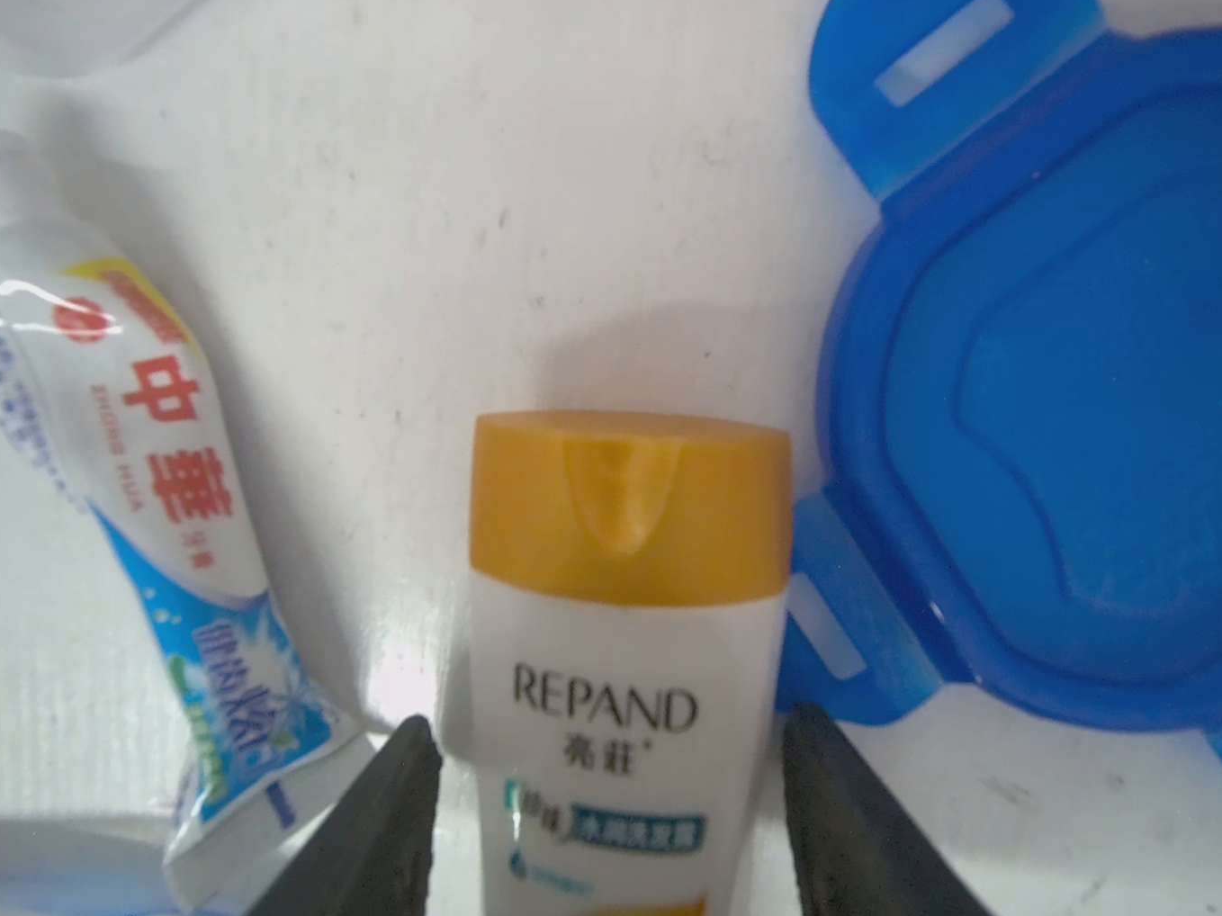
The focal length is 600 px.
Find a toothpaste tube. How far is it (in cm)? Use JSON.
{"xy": [150, 438], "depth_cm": 8.7}
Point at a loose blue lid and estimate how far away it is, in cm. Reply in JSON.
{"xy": [1158, 398], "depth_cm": 7.8}
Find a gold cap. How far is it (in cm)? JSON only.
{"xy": [630, 514], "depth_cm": 6.4}
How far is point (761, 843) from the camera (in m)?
0.097
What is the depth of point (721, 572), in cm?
6.6
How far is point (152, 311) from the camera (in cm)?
8.9
